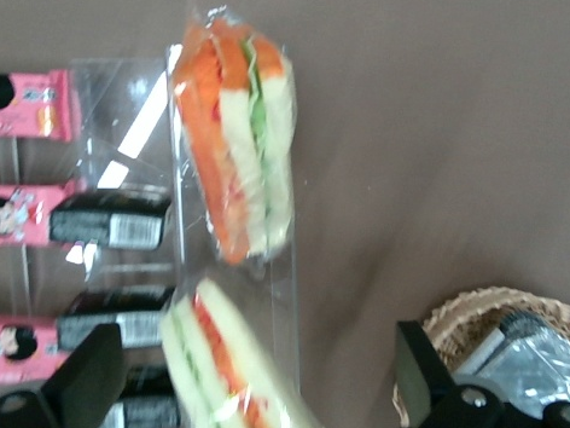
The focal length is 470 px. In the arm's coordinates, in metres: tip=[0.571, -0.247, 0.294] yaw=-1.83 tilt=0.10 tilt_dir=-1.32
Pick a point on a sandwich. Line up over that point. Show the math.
Sandwich: pixel (245, 410)
Going straight down, the gripper lands at: (259, 236)
Offset right in the image ≈ -0.011 m
Offset up in the image ≈ -0.089 m
Image right, in the arm's axes = (cos(yaw), sin(yaw)) = (cos(-1.83), sin(-1.83)) = (-0.256, -0.967)
Image up, in the arm's axes = (-sin(yaw), cos(yaw)) = (0.967, -0.256)
Move = offset right · image right + offset up · image up = -0.011 · (-0.256, -0.967) + (-0.089) · (0.967, -0.256) = (-0.083, 0.033) m
New position = tip + move = (0.571, -0.247) + (-0.083, 0.033) = (0.488, -0.214) m
Length of the move = √((-0.083)² + 0.033²) = 0.089 m
Lined up to begin with (within 0.02 m)? 0.089 ≥ 0.02, so no
